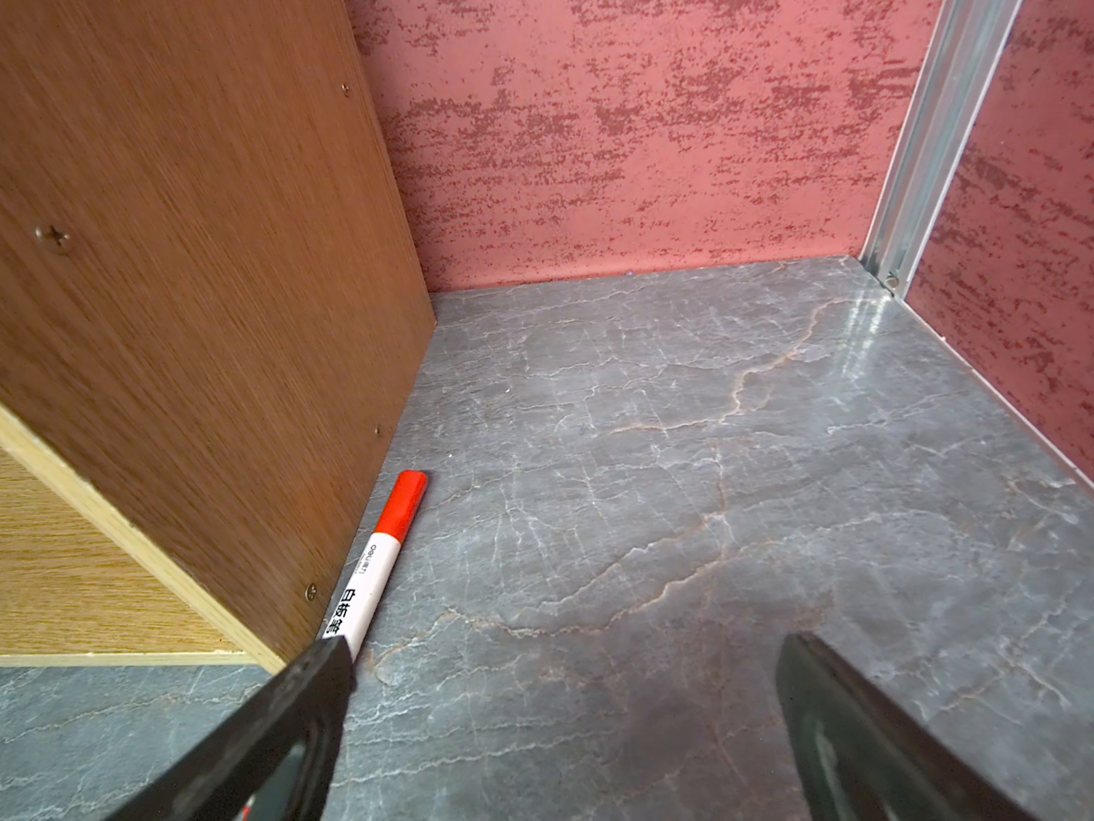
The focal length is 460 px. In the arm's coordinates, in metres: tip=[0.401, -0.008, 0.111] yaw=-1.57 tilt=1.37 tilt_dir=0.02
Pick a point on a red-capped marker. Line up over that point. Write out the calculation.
Red-capped marker: at (379, 562)
Spot straight below the gripper: (592, 808)
Error right in the image ~ -0.094 m
Error up in the image ~ 0.082 m
Image right, in the arm's axes = (cos(yaw), sin(yaw)) = (cos(-1.57), sin(-1.57)) = (0.001, -1.000)
Image up, in the arm's axes = (-sin(yaw), cos(yaw)) = (1.000, 0.001)
Move = error right * image right + error up * image up = -0.094 * (0.001, -1.000) + 0.082 * (1.000, 0.001) = (0.082, 0.094) m
Target = tip + move = (0.401, -0.008) + (0.082, 0.094) = (0.483, 0.086) m
Distance to move = sqrt(0.082**2 + 0.094**2) = 0.125 m
Lined up before moving (within 0.02 m)? 0.125 >= 0.02, so no
